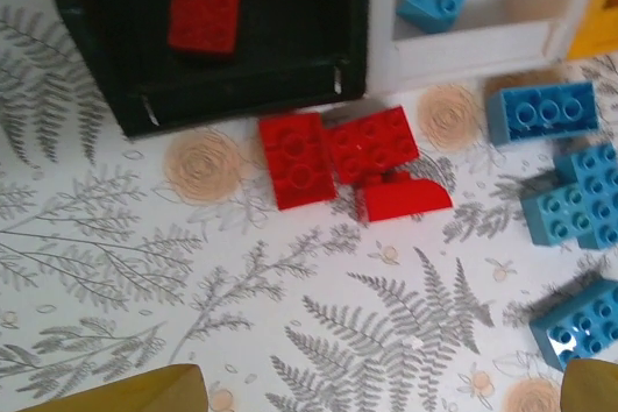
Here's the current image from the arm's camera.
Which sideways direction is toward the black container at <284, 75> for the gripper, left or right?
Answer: Left
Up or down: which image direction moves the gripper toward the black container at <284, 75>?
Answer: Up
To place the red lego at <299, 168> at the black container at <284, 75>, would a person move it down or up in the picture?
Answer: Up
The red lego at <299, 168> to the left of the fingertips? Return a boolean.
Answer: True
